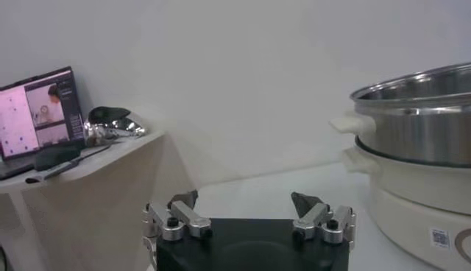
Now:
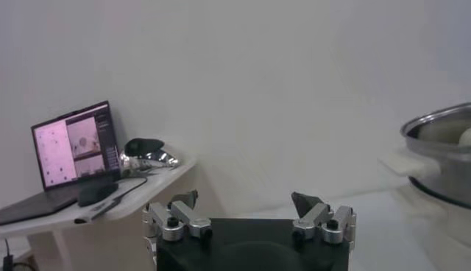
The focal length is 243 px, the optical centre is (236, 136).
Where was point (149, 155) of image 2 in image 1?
[114, 123]
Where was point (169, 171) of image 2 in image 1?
[135, 139]
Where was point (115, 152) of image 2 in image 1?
[79, 121]
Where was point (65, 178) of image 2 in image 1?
[26, 148]
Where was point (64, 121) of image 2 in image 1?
[23, 87]
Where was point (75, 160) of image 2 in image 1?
[36, 129]
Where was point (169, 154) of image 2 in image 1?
[136, 123]
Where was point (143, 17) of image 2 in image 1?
out of view
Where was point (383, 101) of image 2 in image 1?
[346, 75]
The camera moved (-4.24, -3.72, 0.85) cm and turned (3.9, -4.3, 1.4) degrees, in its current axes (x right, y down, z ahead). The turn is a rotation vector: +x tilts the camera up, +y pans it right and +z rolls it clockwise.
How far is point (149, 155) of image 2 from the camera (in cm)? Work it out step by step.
In image 1: (114, 123)
Lens distortion: small
With the camera's turn undone = (114, 123) rotated by (-3.9, 4.3, -1.4) degrees = (136, 142)
Disparity in x = 136 - 149 = -13 px
Pixels from centre = 136 - 236 = -100 px
Depth = (focal length · move right - pixels from centre · move ahead) / disparity = (243 · (-4.24) - (-100) · 0.85) / (-13) = (-1030.32 - (-85)) / (-13) = -945.32 / (-13) = 72.7 cm
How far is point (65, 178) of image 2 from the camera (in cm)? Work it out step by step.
In image 1: (26, 148)
Lens distortion: small
With the camera's turn undone = (26, 148) rotated by (-3.9, 4.3, -1.4) degrees = (55, 168)
Disparity in x = 55 - 65 = -10 px
Pixels from centre = 55 - 236 = -181 px
Depth = (focal length · move right - pixels from centre · move ahead) / disparity = (243 · (-4.24) - (-181) · 0.85) / (-10) = (-1030.32 - (-153.85)) / (-10) = -876.47 / (-10) = 87.6 cm
